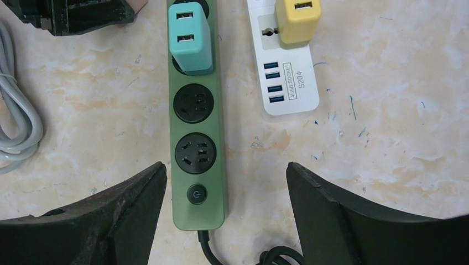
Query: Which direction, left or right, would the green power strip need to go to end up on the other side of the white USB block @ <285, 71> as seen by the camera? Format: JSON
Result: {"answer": "right"}
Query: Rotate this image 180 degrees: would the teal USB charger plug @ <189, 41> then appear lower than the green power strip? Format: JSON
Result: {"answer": "yes"}
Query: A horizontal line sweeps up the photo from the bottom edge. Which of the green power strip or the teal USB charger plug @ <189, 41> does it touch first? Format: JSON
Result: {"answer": "the green power strip"}
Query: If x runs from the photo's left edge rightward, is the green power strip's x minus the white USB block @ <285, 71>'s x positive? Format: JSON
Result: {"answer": "no"}
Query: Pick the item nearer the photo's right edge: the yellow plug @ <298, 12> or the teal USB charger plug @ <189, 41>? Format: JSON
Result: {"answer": "the yellow plug"}
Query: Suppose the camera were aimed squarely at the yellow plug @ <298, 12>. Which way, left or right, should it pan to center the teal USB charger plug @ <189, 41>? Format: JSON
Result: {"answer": "left"}
